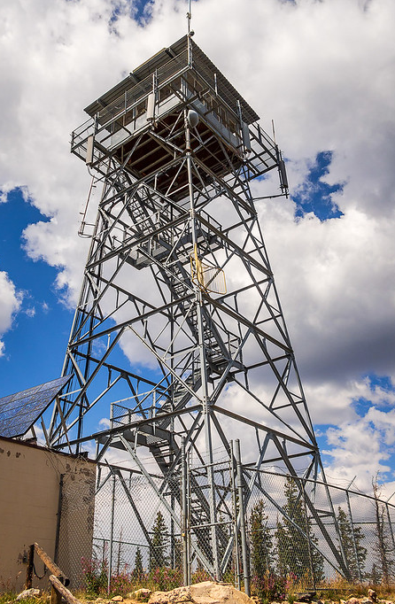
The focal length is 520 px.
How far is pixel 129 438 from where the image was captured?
16504 mm

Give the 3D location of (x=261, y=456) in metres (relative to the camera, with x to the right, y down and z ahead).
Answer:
(1.87, 4.51, 15.49)

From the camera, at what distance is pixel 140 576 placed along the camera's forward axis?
465 inches

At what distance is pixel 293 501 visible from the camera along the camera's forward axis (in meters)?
13.8

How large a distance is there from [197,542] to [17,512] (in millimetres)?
4486

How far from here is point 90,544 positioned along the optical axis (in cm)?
1454

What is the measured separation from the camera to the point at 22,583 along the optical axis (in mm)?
12446

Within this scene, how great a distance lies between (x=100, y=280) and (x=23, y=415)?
6.87 metres

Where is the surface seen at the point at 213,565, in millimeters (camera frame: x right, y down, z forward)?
(348, 5648, 11408)

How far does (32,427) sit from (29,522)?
2.44 metres

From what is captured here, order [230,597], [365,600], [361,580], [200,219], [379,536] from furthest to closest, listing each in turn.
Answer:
1. [200,219]
2. [379,536]
3. [361,580]
4. [365,600]
5. [230,597]

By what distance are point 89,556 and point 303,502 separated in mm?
5892

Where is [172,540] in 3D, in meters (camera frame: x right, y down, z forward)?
(-0.59, 5.54, 12.32)

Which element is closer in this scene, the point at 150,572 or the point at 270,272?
the point at 150,572

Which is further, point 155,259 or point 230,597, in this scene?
point 155,259

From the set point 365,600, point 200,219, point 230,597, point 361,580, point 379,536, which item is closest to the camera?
point 230,597

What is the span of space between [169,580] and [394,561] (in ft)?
21.3

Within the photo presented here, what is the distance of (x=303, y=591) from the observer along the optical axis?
1048cm

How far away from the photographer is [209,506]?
12.5m

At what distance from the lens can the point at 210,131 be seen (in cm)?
2033

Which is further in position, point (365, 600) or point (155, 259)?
point (155, 259)

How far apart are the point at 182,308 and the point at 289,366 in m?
4.95

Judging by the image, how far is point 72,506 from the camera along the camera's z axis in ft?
46.9
